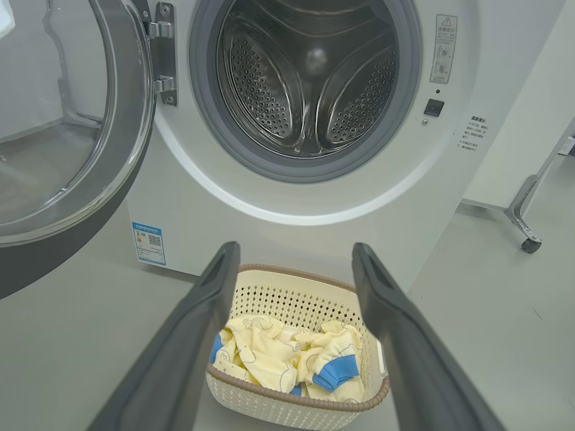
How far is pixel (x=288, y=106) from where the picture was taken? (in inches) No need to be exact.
Approx. 20in.
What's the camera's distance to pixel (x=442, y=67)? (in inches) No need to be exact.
Approx. 15in.
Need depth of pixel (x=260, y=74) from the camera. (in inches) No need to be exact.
Approx. 19in.
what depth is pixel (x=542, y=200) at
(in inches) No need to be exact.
Approx. 59in.
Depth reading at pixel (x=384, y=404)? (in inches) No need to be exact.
Approx. 21in.
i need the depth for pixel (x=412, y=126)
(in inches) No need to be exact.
Approx. 17in.
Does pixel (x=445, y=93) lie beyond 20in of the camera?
No.
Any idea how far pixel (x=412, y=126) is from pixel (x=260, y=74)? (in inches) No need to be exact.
Approx. 10in.
